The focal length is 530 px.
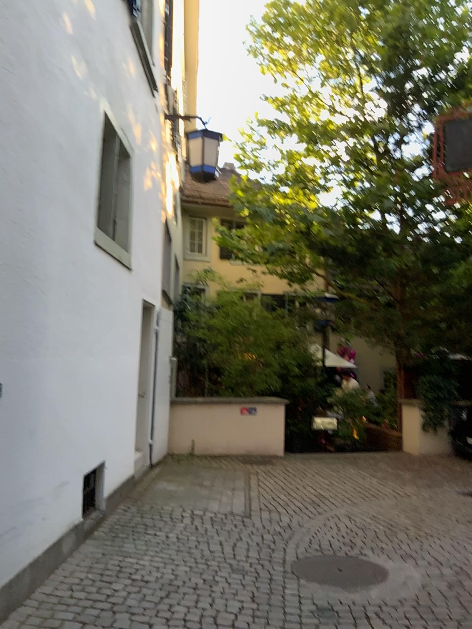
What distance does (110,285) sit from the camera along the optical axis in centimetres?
465

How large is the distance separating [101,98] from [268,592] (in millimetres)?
3905

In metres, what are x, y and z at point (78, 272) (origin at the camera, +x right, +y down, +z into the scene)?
(-1.11, -0.25, 3.75)

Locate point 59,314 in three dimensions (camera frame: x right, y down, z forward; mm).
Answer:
(-1129, 44, 3371)

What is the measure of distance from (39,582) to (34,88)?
2.90m

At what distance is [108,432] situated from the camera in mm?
4590

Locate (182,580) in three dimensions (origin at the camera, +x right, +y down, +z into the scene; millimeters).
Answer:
(-366, 1877, 3623)

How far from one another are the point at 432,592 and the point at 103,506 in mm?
2639

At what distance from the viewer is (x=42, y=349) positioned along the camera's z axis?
3.11m

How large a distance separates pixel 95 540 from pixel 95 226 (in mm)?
2443

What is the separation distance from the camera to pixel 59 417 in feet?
11.2

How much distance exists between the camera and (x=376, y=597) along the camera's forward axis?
3602 millimetres

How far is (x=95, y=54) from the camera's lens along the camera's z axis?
3998mm

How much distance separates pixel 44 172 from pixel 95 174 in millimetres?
1129

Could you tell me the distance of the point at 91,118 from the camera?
12.9ft

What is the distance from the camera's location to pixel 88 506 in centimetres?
407

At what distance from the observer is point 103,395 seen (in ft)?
14.6
